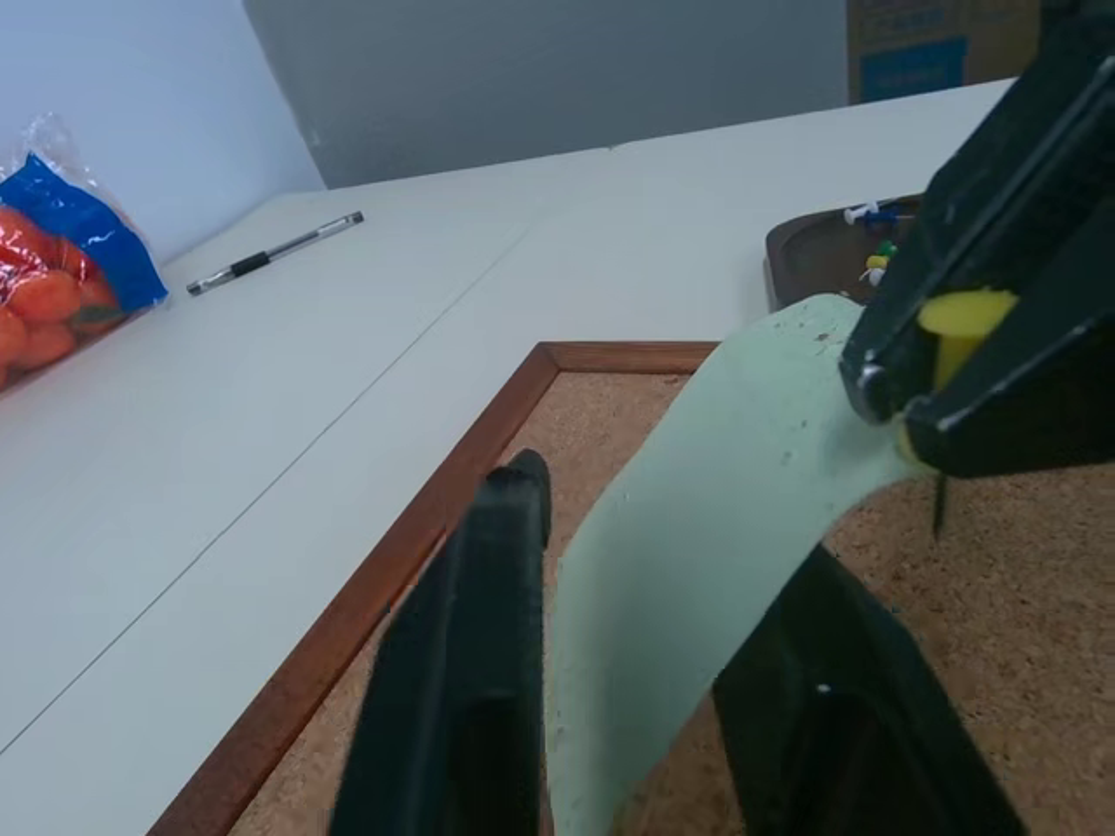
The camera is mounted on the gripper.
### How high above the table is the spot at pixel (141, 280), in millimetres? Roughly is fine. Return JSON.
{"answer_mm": 22}

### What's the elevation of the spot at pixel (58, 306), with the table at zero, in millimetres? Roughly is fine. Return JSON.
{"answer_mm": 35}

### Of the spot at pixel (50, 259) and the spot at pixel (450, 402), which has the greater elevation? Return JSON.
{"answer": "spot at pixel (50, 259)"}

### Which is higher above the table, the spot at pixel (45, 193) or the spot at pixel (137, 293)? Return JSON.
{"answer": "spot at pixel (45, 193)"}

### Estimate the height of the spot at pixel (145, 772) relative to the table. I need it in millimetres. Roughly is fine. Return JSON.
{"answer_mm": 0}

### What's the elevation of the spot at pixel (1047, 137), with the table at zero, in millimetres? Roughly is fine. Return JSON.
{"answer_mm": 122}

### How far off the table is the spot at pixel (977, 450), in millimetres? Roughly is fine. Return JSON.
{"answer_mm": 106}

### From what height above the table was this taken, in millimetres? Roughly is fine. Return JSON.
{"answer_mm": 146}

